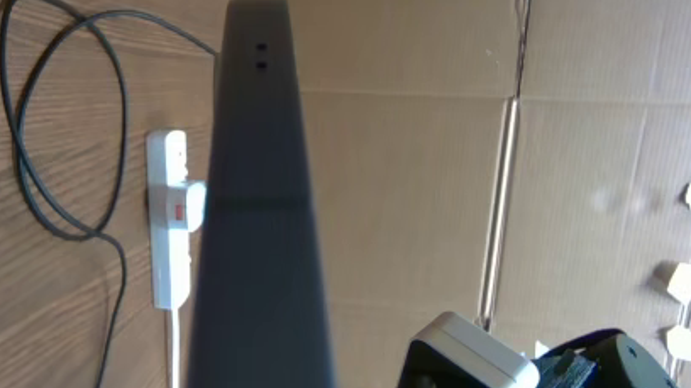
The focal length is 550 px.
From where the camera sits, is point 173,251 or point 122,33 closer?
point 122,33

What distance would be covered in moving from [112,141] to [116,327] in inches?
7.38

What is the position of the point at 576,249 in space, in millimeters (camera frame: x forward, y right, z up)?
(962, 376, -93)

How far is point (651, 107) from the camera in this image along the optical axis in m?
0.91

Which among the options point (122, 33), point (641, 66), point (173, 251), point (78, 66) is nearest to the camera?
point (78, 66)

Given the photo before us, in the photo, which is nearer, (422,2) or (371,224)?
(422,2)

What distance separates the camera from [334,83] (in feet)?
3.11

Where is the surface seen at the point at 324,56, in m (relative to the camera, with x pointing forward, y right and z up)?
(0.941, -0.039, 0.231)

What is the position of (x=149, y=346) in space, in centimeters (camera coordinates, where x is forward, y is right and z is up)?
(60.7, -22.6, -17.6)

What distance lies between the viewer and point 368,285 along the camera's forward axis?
3.316ft

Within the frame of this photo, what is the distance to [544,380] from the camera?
241 mm

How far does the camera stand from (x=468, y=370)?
20.7 cm

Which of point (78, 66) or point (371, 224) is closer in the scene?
point (78, 66)

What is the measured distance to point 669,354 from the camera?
984mm

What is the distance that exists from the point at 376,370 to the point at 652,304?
474mm

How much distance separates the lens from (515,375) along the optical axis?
206 millimetres

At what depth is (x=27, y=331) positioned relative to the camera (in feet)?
1.27

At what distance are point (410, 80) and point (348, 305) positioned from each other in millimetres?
415

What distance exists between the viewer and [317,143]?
38.19 inches

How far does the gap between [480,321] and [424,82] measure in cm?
42.7

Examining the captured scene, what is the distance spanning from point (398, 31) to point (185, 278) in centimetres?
54.0

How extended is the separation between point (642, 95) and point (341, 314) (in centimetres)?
60.2

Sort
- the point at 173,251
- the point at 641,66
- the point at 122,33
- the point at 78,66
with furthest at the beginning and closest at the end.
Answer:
the point at 641,66, the point at 173,251, the point at 122,33, the point at 78,66
